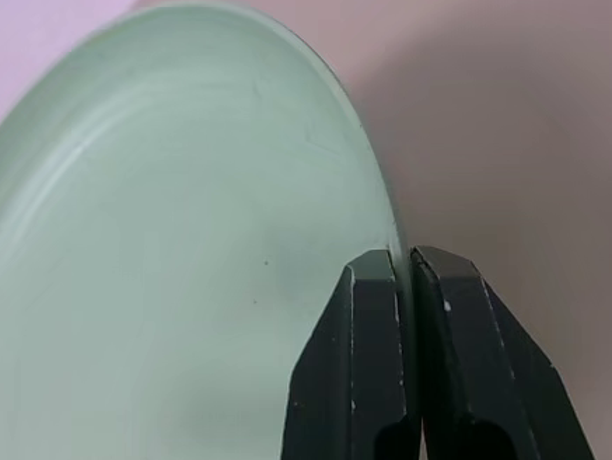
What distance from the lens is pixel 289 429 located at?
0.062 m

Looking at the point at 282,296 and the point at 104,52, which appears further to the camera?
the point at 104,52

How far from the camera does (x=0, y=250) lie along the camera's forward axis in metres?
0.204

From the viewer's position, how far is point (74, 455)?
16.2 cm

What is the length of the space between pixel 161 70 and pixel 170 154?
26 mm

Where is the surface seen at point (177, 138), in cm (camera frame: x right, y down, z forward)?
(-3.8, -2.7, 16.4)

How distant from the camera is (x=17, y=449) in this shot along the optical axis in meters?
0.178

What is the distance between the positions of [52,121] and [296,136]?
0.104 meters

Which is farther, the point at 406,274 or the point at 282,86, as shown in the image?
the point at 282,86

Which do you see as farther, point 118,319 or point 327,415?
point 118,319

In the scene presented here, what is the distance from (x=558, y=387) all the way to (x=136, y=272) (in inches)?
5.03

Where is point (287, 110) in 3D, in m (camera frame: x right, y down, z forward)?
(-0.005, -0.030, 0.137)

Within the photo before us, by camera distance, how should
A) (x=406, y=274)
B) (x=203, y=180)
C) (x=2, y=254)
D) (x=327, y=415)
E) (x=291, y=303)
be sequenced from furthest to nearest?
(x=2, y=254) → (x=203, y=180) → (x=291, y=303) → (x=406, y=274) → (x=327, y=415)

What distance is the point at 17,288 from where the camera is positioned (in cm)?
19.9

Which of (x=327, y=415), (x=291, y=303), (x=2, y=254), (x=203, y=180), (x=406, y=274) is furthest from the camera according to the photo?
(x=2, y=254)

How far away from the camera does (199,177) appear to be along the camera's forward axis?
156mm

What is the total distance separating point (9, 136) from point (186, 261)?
0.093 meters

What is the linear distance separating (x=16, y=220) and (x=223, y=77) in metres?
0.103

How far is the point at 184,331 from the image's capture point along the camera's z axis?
0.481 ft

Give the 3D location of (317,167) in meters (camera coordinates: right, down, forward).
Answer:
(0.003, -0.015, 0.129)

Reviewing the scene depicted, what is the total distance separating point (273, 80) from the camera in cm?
14.0

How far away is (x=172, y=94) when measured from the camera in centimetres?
16.5

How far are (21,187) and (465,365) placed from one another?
182 mm
